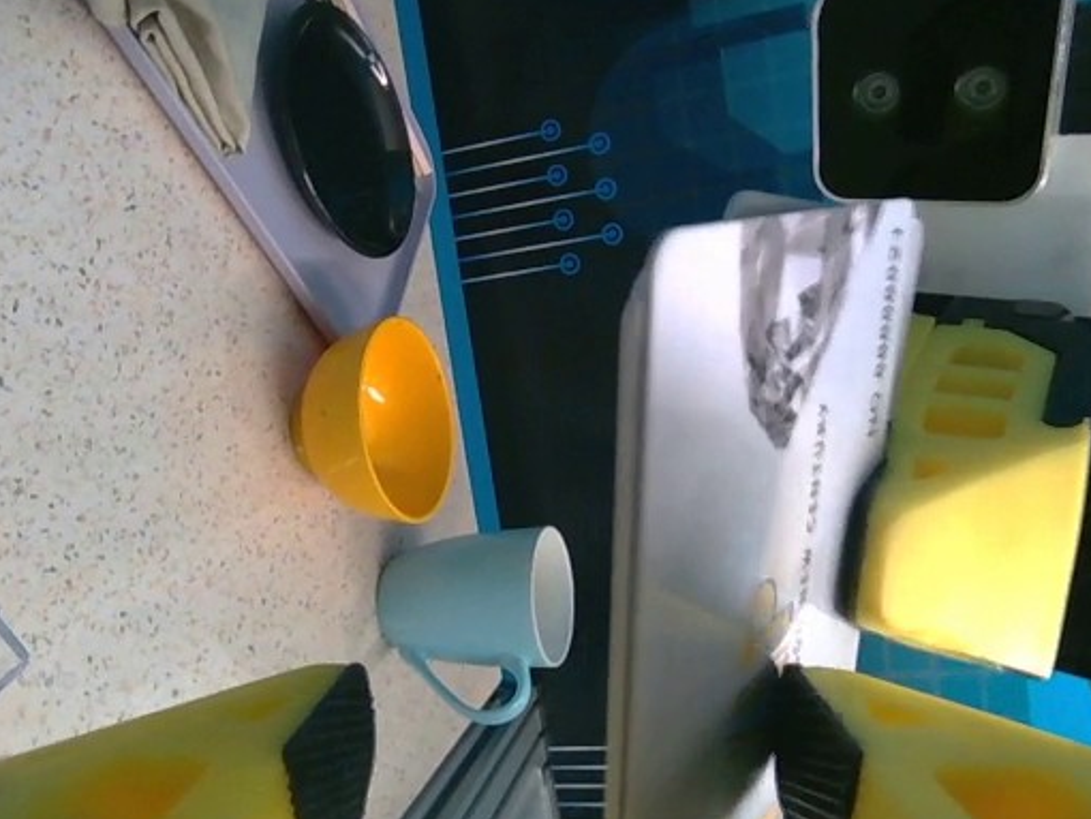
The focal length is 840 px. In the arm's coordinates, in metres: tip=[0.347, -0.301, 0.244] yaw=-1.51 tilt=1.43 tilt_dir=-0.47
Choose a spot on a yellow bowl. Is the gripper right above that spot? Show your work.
Yellow bowl: pixel (358, 383)
Going straight down, the gripper lands at: (571, 708)
Error right in the image ≈ 0.202 m (measured parallel to the ground, though from here the point appears left of the landing spot)
Error up in the image ≈ 0.199 m
Image right, in the arm's axes = (cos(yaw), sin(yaw)) = (cos(-1.51), sin(-1.51)) = (0.061, -0.998)
Image up, in the arm's axes = (-sin(yaw), cos(yaw)) = (0.998, 0.061)
Move = error right × image right + error up × image up = 0.202 × (0.061, -0.998) + 0.199 × (0.998, 0.061) = (0.211, -0.189) m
New position = tip + move = (0.347, -0.301) + (0.211, -0.189) = (0.558, -0.490) m
Length of the move = √(0.211² + (-0.189)²) = 0.283 m
Lined up (within 0.02 m)? 0.283 ≥ 0.02, so no
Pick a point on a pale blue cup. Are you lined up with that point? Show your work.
Pale blue cup: pixel (486, 597)
Going straight down, the gripper lands at: (571, 708)
Error right in the image ≈ 0.336 m (measured parallel to the ground, though from here the point appears left of the landing spot)
Error up in the image ≈ 0.133 m
Image right, in the arm's axes = (cos(yaw), sin(yaw)) = (cos(-1.51), sin(-1.51)) = (0.061, -0.998)
Image up, in the arm's axes = (-sin(yaw), cos(yaw)) = (0.998, 0.061)
Move = error right × image right + error up × image up = 0.336 × (0.061, -0.998) + 0.133 × (0.998, 0.061) = (0.153, -0.327) m
New position = tip + move = (0.347, -0.301) + (0.153, -0.327) = (0.500, -0.628) m
Length of the move = √(0.153² + (-0.327)²) = 0.361 m
Lined up (within 0.02 m)? 0.361 ≥ 0.02, so no
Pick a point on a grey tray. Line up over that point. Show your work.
Grey tray: pixel (343, 287)
Going straight down, the gripper lands at: (571, 708)
Error right in the image ≈ 0.240 m (measured parallel to the ground, though from here the point appears left of the landing spot)
Error up in the image ≈ 0.299 m
Image right, in the arm's axes = (cos(yaw), sin(yaw)) = (cos(-1.51), sin(-1.51)) = (0.061, -0.998)
Image up, in the arm's axes = (-sin(yaw), cos(yaw)) = (0.998, 0.061)
Move = error right × image right + error up × image up = 0.240 × (0.061, -0.998) + 0.299 × (0.998, 0.061) = (0.313, -0.221) m
New position = tip + move = (0.347, -0.301) + (0.313, -0.221) = (0.660, -0.522) m
Length of the move = √(0.313² + (-0.221)²) = 0.383 m
Lined up before the move (within 0.02 m)? 0.383 ≥ 0.02, so no
